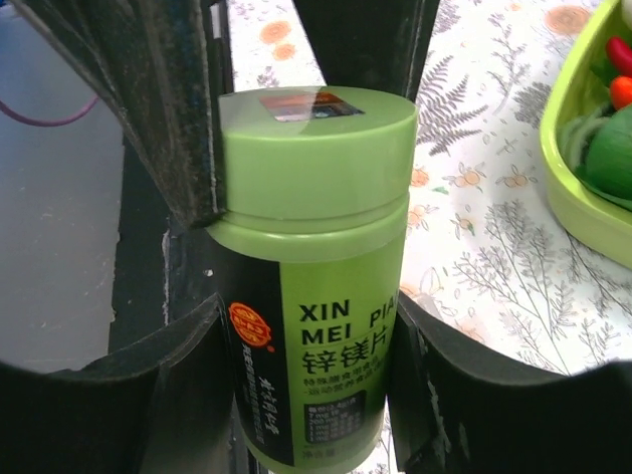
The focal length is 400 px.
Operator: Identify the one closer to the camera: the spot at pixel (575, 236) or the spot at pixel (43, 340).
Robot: the spot at pixel (575, 236)
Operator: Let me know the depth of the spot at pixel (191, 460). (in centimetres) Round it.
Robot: 9cm
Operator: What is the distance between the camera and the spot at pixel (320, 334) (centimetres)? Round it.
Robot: 9cm
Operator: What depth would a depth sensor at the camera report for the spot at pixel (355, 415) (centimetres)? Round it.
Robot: 10cm
